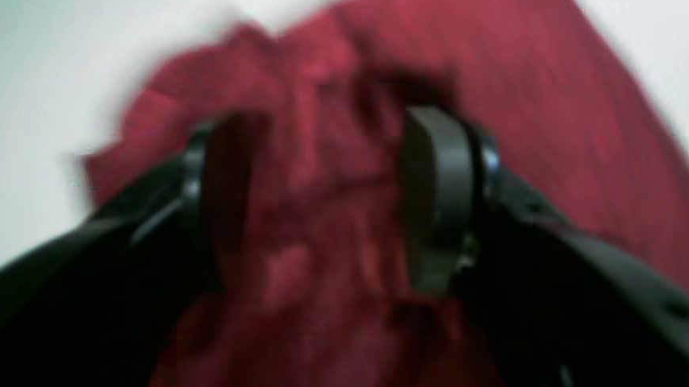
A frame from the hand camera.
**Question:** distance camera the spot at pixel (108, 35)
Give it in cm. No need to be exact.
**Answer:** 20

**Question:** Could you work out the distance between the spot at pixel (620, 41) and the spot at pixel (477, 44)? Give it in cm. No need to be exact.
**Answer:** 4

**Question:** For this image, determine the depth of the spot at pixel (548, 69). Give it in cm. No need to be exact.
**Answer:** 13

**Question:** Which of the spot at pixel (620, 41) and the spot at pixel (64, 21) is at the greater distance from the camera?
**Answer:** spot at pixel (64, 21)

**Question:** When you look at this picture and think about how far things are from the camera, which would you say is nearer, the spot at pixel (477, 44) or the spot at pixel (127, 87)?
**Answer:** spot at pixel (477, 44)

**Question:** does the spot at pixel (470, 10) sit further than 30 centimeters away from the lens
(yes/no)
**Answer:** No

